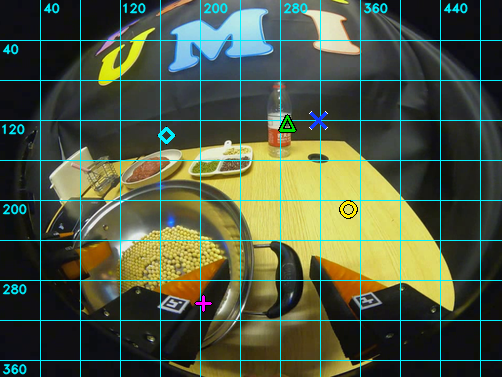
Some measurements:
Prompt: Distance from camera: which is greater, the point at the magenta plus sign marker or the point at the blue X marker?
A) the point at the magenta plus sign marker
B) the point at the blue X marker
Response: B

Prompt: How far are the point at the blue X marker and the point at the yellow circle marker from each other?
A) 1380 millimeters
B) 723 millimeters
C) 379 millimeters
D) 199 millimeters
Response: C

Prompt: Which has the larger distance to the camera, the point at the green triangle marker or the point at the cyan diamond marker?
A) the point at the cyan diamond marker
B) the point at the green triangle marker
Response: A

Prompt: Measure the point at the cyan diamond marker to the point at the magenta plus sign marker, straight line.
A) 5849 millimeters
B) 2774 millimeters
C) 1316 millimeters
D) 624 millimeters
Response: D

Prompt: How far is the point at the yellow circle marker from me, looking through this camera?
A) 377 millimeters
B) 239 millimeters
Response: B

